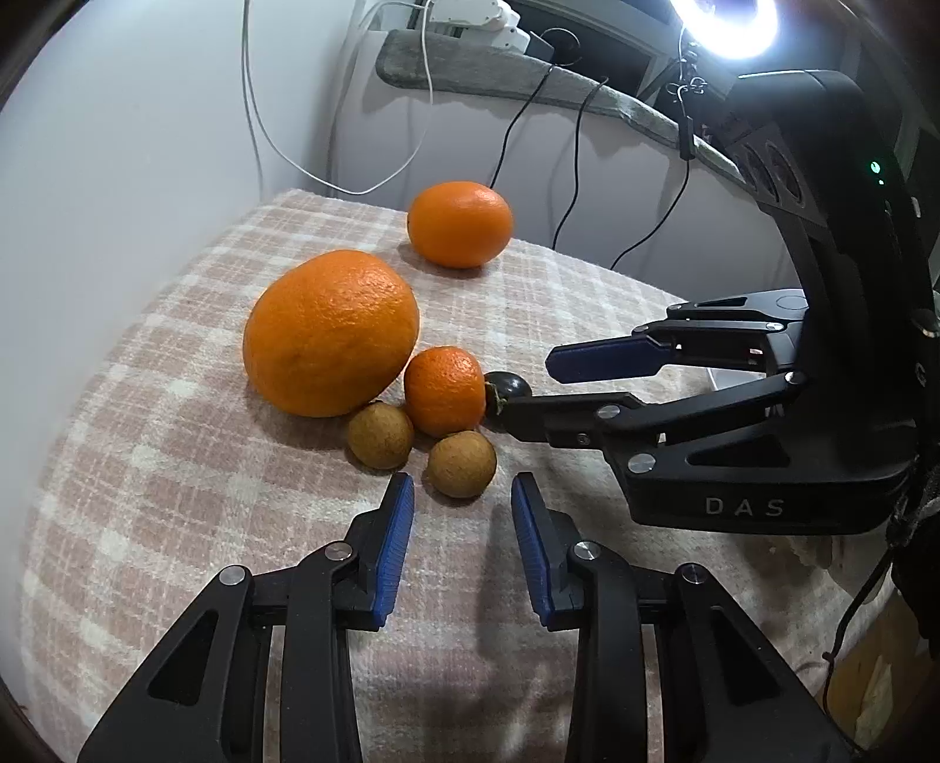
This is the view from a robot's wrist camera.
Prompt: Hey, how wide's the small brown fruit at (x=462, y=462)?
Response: approximately 24 mm

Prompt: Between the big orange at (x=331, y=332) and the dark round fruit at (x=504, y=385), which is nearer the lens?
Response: the big orange

